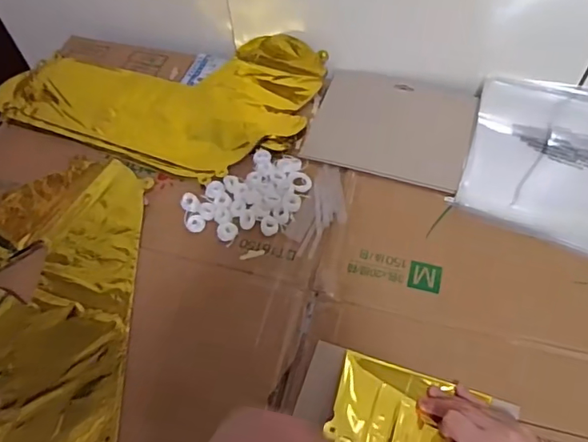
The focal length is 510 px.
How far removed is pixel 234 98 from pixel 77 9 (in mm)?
377

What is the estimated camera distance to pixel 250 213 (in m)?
0.588

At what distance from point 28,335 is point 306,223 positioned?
1.023ft

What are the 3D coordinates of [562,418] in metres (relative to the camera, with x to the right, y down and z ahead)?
(0.243, 0.180, 0.464)

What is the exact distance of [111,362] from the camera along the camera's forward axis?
500mm

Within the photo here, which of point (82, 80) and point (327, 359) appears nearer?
point (327, 359)

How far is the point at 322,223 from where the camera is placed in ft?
1.906

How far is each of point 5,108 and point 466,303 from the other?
0.642m

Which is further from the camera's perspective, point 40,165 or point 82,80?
point 82,80

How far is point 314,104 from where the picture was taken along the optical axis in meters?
0.692

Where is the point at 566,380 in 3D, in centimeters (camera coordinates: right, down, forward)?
(25.5, 15.0, 48.0)

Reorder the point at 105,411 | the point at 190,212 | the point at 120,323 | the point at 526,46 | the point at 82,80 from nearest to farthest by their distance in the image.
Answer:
1. the point at 105,411
2. the point at 120,323
3. the point at 190,212
4. the point at 526,46
5. the point at 82,80

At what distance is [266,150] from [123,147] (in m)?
0.184

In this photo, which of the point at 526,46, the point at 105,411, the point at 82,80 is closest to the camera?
the point at 105,411

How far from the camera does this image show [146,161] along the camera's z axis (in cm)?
64.5

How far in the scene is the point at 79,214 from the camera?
1.957 feet

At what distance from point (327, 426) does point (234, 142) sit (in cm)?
35.8

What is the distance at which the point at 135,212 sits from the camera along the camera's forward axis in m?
0.598

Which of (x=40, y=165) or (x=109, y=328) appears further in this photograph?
(x=40, y=165)

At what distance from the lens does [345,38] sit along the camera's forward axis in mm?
680

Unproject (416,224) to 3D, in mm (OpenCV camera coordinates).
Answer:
(137, 5, 581)

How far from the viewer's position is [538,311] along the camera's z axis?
51.3 cm

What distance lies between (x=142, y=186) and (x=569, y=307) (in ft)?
1.590
